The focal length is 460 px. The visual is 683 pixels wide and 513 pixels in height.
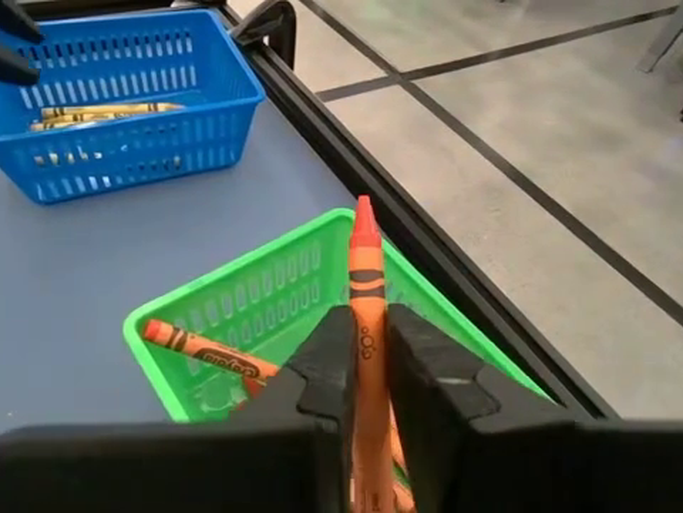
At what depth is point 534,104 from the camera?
1966mm

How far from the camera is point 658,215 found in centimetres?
163.4

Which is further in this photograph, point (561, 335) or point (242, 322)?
point (561, 335)

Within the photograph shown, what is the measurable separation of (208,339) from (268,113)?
0.22 meters

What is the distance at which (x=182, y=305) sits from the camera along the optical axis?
0.589ft

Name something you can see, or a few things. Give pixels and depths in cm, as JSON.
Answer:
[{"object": "orange crayon", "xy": [363, 278], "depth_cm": 10.4}, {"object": "green basket", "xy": [282, 307], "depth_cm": 22.4}]

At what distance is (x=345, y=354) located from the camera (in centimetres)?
8.0

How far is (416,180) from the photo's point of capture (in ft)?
5.08

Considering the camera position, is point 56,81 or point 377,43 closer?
point 56,81

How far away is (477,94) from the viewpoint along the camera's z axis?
1948 mm

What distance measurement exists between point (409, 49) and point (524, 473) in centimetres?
230.8

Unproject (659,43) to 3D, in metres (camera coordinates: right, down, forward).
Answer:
(1.495, -1.002, 2.221)

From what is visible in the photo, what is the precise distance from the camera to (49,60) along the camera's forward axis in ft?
0.96

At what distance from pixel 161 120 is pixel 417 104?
1.72 metres

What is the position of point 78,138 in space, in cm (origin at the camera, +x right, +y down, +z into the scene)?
(-13.7, -6.1, 23.4)

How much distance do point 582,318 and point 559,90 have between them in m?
1.23

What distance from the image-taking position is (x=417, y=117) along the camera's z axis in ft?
5.83
